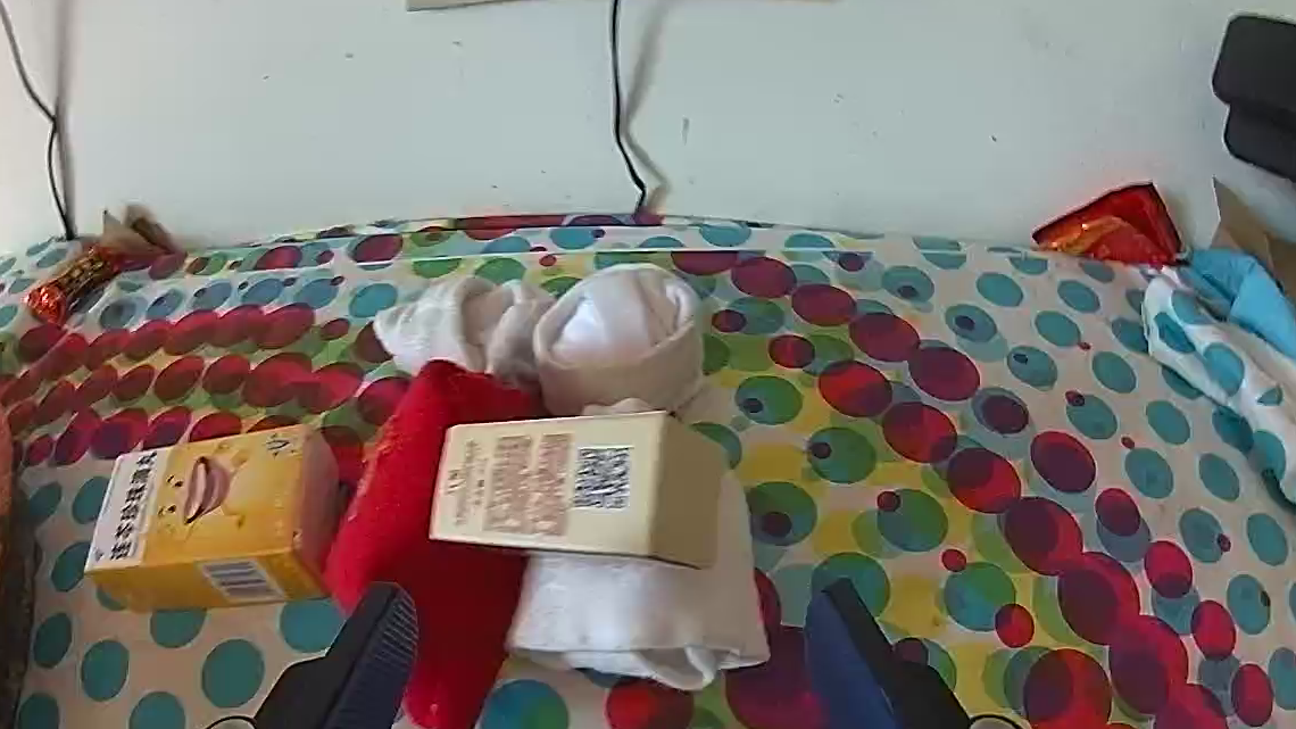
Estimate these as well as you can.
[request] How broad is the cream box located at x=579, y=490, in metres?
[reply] approx. 0.028 metres
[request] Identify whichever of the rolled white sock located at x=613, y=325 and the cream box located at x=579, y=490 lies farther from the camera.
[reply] the rolled white sock
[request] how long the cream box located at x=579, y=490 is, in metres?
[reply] approx. 0.066 metres
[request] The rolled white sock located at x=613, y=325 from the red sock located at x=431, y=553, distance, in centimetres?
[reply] approx. 9.0 centimetres
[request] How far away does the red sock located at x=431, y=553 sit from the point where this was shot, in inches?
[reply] approx. 6.7 inches
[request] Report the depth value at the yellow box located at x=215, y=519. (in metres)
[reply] approx. 0.193 metres
